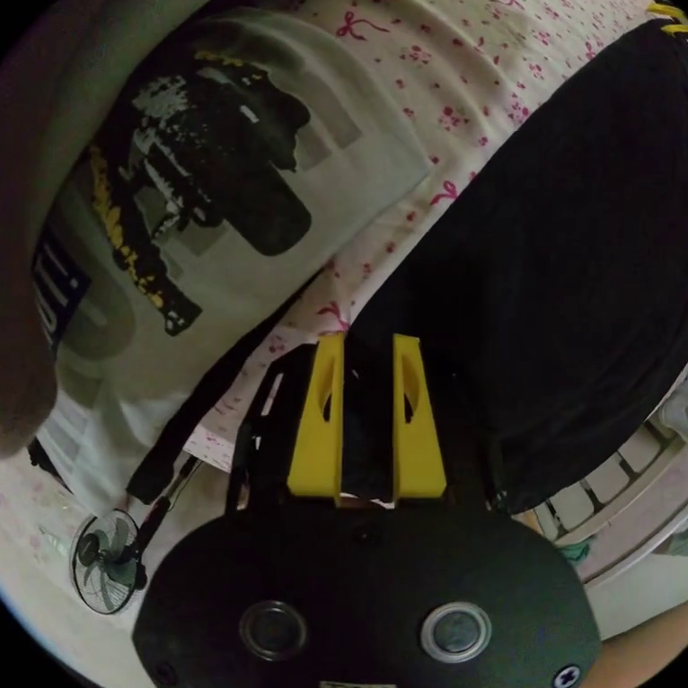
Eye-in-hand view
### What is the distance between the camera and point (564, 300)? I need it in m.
Approximately 0.151m.

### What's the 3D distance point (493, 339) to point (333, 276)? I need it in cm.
Approximately 13.3cm.

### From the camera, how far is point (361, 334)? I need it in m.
Approximately 0.189m.

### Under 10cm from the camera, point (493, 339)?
No.

